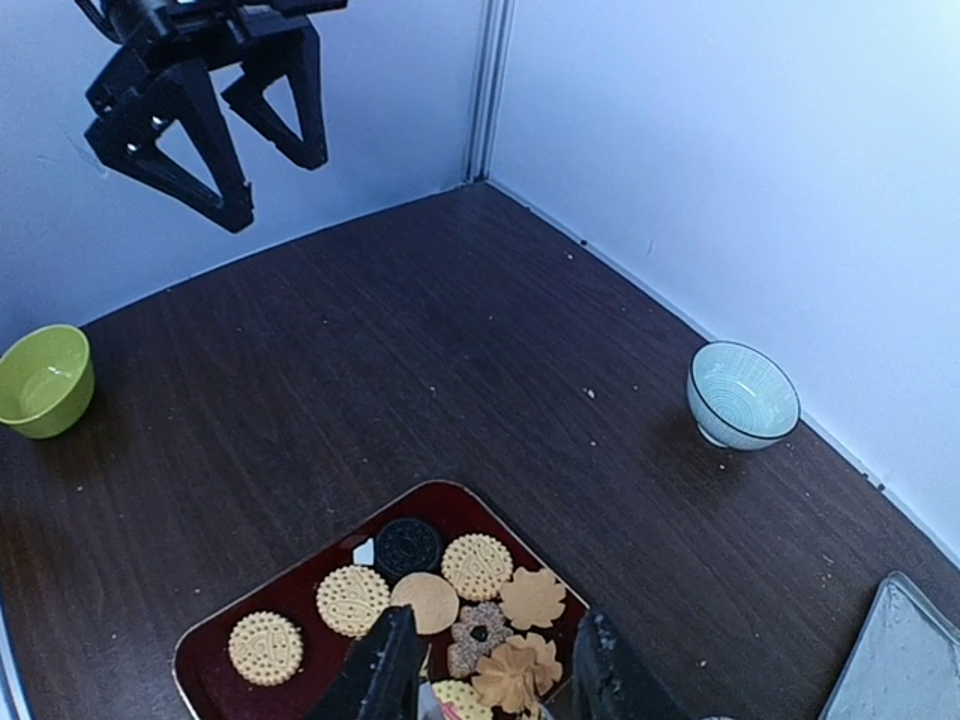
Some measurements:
Question: Gripper needs to face the dark red tray located at x=215, y=693. What's the shift across and up/down?
Answer: 17.1 centimetres left, 19.9 centimetres down

Question: left or right for the leaf-shaped cookie located at x=531, y=596
Answer: right

Question: How far ahead, along the approach direction, is the brown cookie located at x=428, y=593 from the gripper fingers?
Answer: approx. 15.1 centimetres

Question: Work out how far left or right the brown cookie located at x=428, y=593 is from the claw.
Answer: 4.0 centimetres left

Question: How far is it, along the gripper's heading, from the fingertips to the dark red tray located at x=215, y=693?
Answer: approx. 6.9 centimetres

Question: Advance the TCP 6.4 centimetres along its approach direction: would it remain short of the leaf-shaped cookie located at x=531, y=596? (Y/N)
Answer: Y

